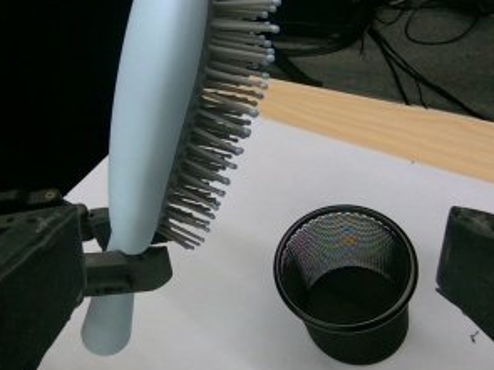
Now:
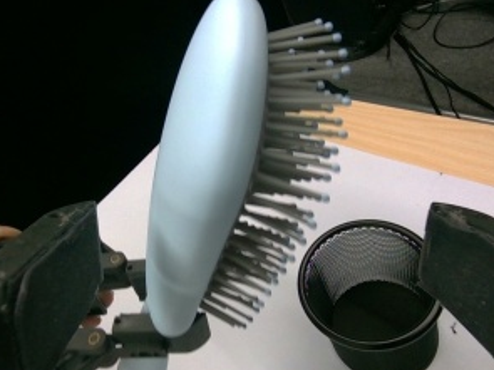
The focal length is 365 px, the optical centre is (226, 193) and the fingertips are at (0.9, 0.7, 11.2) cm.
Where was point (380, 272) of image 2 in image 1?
[355, 256]
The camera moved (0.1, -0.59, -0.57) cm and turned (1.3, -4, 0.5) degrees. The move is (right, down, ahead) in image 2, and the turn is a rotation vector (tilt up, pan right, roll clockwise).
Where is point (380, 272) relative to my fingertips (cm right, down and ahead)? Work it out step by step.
Same point in image 1: (355, 256)
Lens distortion: small
Without the rotation = (355, 256) rotated by (-1.3, 4, -0.5) degrees = (386, 265)
Parallax in y = 265 - 272 = -7 px, too small to triangulate
Estimated depth ≈ 30.9 cm
Right of the camera = (x - centre x) × depth / focal length = (380 - 226) × 30.9 / 365 = 13.0 cm
Down from the camera = (y - centre y) × depth / focal length = (272 - 193) × 30.9 / 365 = 6.7 cm
Offset = (right, down, depth) - fingertips = (13.0, 6.7, 30.9) - (0.9, 0.7, 11.2) = (12.1, 6.0, 19.7) cm
Between the fingers? no
